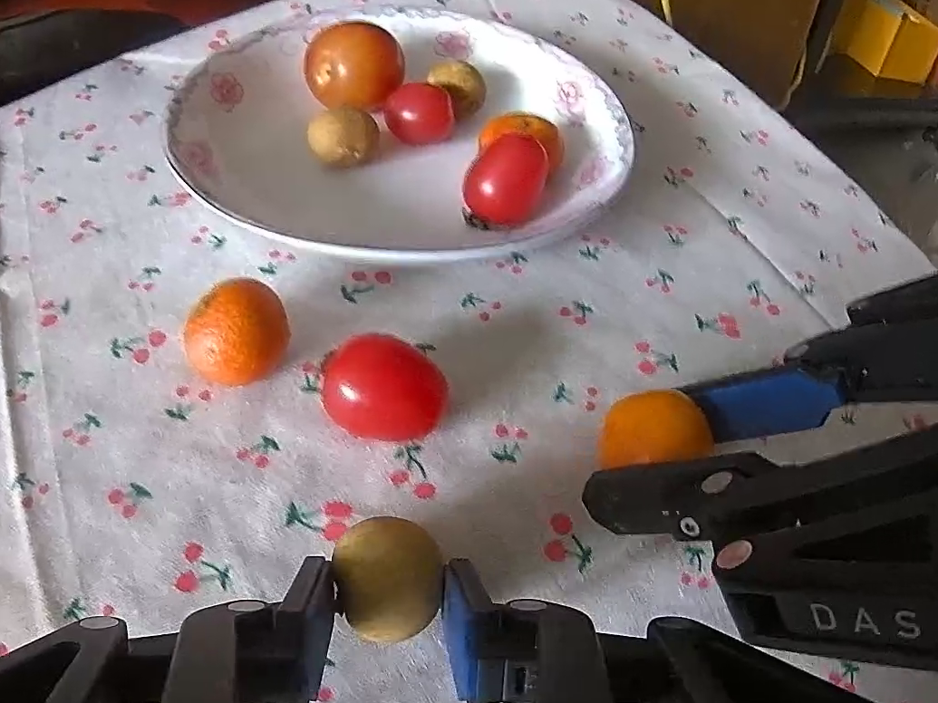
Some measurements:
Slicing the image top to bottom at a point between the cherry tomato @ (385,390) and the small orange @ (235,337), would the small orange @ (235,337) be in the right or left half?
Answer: Left.
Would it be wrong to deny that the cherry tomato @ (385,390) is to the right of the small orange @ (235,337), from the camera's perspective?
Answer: Yes.
